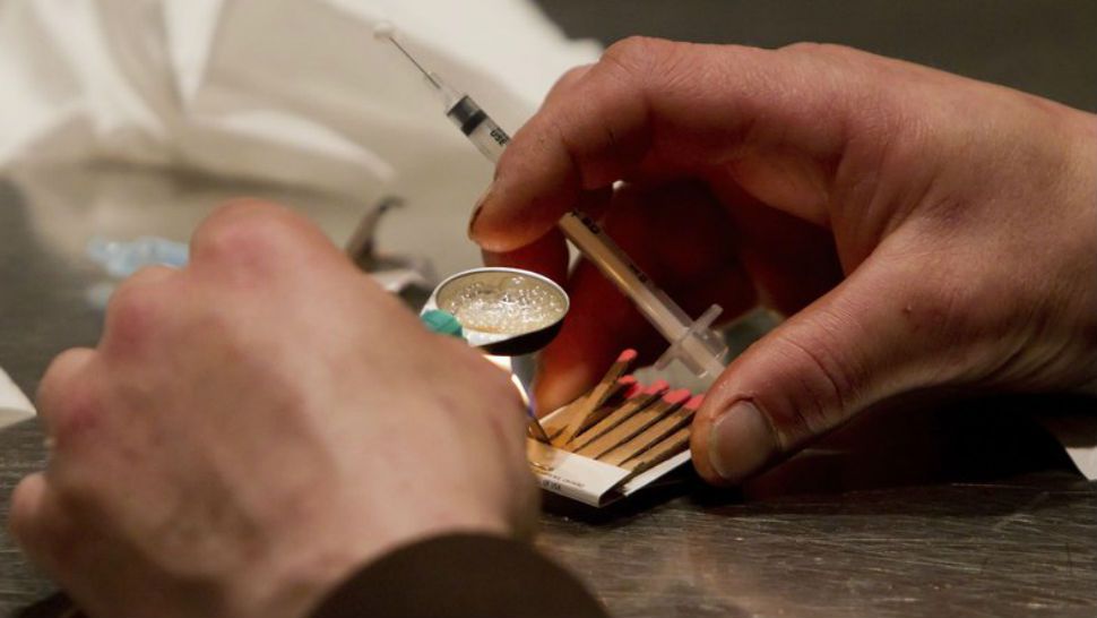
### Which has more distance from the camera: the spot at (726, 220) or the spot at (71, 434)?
Farther: the spot at (726, 220)

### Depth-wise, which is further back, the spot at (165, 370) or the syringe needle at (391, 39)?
It's the syringe needle at (391, 39).

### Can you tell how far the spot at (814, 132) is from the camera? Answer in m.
Depth: 0.257 m.

